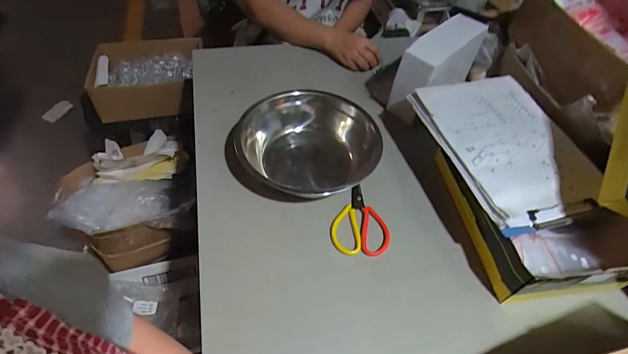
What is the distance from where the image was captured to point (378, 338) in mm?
509

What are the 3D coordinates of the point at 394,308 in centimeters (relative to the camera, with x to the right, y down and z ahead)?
(11.8, 19.2, 53.9)

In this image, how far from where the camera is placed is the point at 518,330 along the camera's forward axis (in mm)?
525

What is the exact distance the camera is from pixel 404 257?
58.3 cm

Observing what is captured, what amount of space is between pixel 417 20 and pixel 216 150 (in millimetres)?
891

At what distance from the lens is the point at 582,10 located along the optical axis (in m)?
0.708

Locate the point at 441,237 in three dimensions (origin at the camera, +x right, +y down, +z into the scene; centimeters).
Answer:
(21.2, 10.1, 61.2)

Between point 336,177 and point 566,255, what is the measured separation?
0.391 metres

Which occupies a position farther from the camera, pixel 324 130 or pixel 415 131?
pixel 415 131

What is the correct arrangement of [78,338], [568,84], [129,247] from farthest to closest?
[129,247]
[568,84]
[78,338]

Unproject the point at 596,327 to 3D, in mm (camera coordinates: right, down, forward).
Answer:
(413, 220, 537)

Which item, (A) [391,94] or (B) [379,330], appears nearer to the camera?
(B) [379,330]

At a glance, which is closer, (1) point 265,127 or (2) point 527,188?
(2) point 527,188

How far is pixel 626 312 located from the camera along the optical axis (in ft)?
1.817

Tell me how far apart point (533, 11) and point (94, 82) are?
1.054 meters

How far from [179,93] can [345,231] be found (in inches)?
27.28

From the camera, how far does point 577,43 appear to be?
0.676m

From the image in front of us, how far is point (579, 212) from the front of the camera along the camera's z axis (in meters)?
0.540

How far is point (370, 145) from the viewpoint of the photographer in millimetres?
626

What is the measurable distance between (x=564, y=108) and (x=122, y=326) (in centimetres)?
76.3

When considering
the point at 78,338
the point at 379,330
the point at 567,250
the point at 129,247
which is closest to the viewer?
the point at 78,338

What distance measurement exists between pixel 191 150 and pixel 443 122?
799mm

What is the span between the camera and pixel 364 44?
2.925 feet
